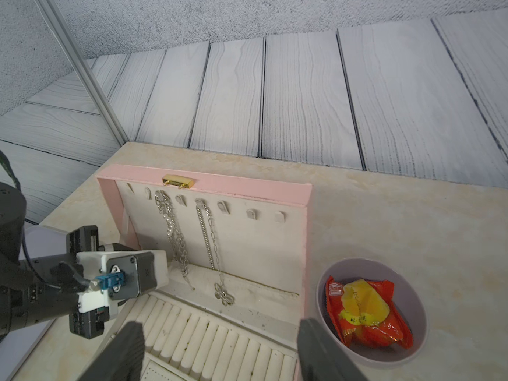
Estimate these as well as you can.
the red snack packet located at x=367, y=311 side-to-side offset from the jaws	right by 17 centimetres
the grey bowl located at x=363, y=265 side-to-side offset from the jaws	right by 19 centimetres
the red snack packet located at x=367, y=311 camera distance	29 centimetres
approach-axis distance from the jaw tips to the grey bowl located at x=363, y=265	18 centimetres
